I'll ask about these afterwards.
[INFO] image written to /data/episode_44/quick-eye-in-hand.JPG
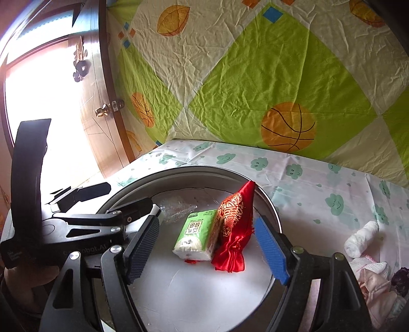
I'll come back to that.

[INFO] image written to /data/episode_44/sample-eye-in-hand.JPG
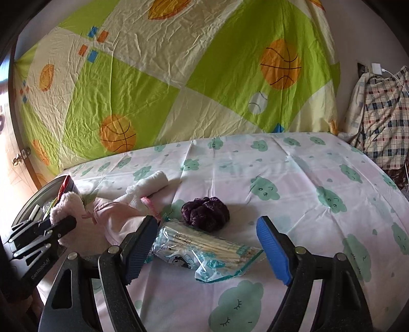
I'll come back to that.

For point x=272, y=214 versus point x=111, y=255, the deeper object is point x=272, y=214.
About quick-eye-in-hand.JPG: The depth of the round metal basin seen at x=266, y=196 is 18.0 centimeters.
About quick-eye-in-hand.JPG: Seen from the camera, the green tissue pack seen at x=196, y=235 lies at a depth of 18.1 centimeters.
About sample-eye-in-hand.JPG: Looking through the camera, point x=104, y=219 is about 15.6 centimeters away.
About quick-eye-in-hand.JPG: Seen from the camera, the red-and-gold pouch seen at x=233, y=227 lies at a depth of 17.6 centimeters.
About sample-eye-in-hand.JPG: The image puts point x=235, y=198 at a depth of 23.2 centimeters.
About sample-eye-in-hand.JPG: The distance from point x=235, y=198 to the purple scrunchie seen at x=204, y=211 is 6.9 centimeters.
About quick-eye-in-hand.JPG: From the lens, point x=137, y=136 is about 76.1 centimeters away.
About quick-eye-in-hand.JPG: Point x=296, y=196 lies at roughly 26.2 centimeters from the camera.
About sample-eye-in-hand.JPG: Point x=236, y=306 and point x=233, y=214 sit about 12.2 centimeters from each other.
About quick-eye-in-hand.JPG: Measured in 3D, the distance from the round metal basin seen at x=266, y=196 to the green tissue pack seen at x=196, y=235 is 9.7 centimeters.
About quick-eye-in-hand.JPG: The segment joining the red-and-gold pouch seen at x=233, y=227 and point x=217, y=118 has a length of 34.6 centimeters.
